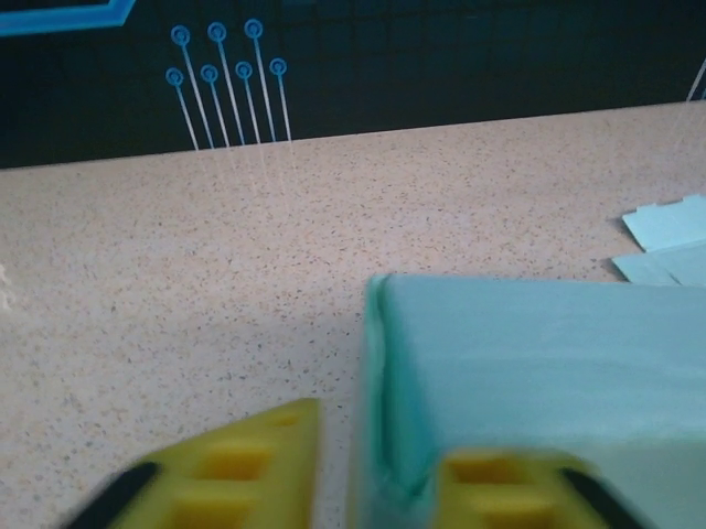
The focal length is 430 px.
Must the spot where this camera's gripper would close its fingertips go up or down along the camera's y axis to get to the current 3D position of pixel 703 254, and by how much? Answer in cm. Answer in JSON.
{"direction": "up", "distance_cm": 4.2}

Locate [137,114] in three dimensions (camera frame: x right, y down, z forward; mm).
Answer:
(-241, -167, 476)

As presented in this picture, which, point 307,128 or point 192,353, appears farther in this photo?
point 307,128

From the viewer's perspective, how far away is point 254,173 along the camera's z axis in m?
0.46

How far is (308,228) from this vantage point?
389mm

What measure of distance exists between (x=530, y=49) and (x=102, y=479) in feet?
1.79

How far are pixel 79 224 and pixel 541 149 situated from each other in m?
0.48

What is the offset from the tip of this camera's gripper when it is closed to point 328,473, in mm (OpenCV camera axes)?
(-15, 80, 140)

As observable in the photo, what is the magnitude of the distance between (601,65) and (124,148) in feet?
1.86

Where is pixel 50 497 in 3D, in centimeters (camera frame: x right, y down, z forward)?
(-16.4, 12.7, 23.1)

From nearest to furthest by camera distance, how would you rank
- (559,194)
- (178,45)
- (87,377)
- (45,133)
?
1. (87,377)
2. (559,194)
3. (178,45)
4. (45,133)

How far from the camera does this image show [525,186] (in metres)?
0.42

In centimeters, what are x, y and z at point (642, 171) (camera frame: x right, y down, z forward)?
(29.2, -9.3, 42.9)

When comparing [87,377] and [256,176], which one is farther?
[256,176]

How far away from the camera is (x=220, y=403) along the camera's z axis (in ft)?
0.88

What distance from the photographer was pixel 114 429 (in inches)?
10.14

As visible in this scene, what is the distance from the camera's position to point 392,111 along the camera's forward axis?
0.51m

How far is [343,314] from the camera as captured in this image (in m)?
0.31

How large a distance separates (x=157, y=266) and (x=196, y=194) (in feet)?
0.35

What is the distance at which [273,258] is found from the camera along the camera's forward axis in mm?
363

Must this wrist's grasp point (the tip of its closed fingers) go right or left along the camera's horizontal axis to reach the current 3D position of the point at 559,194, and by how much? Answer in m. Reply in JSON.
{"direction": "right", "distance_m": 0.196}

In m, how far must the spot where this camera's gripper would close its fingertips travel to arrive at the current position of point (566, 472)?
0.04

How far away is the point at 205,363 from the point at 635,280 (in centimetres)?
31.6

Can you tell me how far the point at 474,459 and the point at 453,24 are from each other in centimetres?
48.2

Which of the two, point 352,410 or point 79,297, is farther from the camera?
point 79,297

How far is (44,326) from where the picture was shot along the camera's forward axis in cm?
32.0

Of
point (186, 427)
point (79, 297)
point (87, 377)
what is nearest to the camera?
point (186, 427)
